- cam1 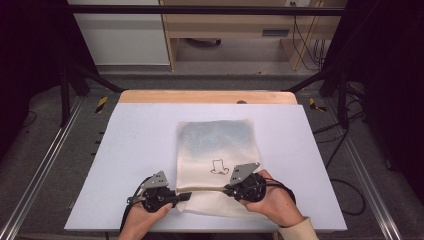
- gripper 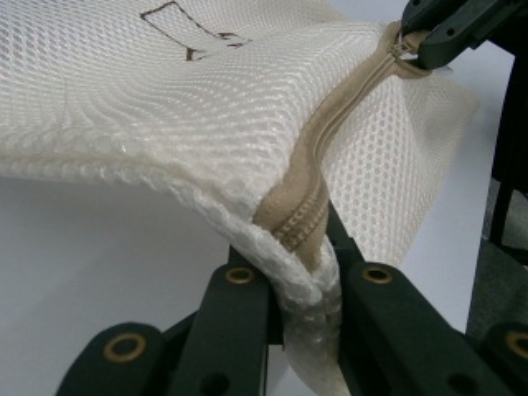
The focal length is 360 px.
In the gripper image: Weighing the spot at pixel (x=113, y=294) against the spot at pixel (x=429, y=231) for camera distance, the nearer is the spot at pixel (x=113, y=294).
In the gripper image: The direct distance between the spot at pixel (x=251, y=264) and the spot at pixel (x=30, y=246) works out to 8 cm.
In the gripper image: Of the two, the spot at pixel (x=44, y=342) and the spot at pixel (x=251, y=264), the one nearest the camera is the spot at pixel (x=251, y=264).
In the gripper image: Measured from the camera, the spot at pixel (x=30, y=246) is 11 cm away.
